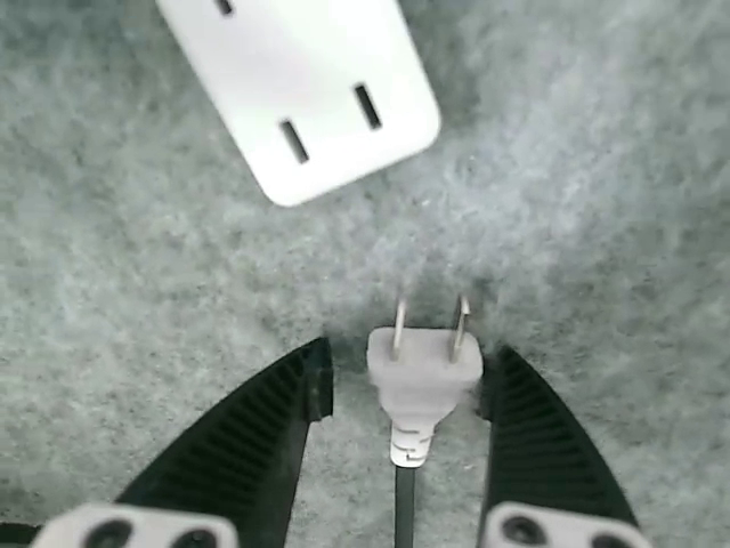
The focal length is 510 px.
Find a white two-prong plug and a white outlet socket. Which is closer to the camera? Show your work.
White two-prong plug: pixel (424, 368), depth ≈ 10.5 cm
White outlet socket: pixel (309, 93), depth ≈ 7.2 cm
Compare the depths: 7.2 < 10.5
Answer: white outlet socket
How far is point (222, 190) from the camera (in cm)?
10.2
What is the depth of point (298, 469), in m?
0.103
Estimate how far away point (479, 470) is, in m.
0.136
